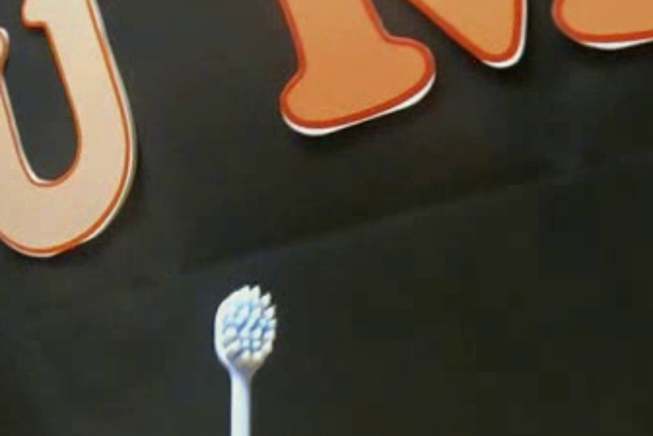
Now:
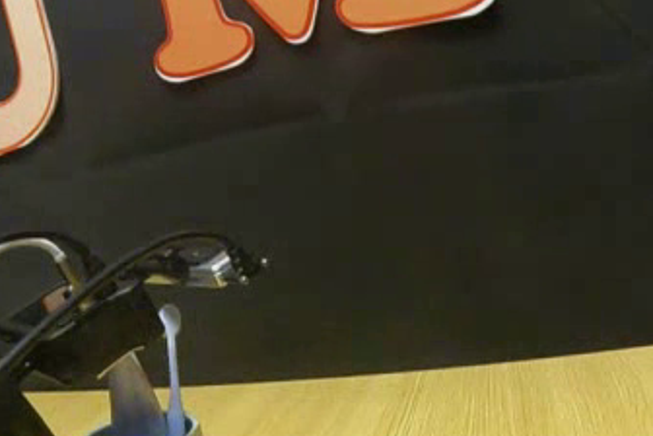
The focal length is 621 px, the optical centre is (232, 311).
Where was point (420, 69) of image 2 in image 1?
out of view
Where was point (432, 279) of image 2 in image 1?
out of view
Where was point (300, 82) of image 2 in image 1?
[506, 128]
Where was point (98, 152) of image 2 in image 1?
[196, 245]
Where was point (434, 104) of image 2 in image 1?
out of view
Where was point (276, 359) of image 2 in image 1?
out of view
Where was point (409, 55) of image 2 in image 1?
out of view
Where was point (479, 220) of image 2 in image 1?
out of view
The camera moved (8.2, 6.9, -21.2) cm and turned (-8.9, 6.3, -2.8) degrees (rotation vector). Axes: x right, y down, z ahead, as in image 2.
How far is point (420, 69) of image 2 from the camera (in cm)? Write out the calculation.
Match in image 1: out of view, so can't triangulate
Estimated depth ≈ 50.2 cm
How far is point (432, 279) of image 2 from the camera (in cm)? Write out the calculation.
Match in image 1: out of view, so can't triangulate
Estimated depth ≈ 57.9 cm
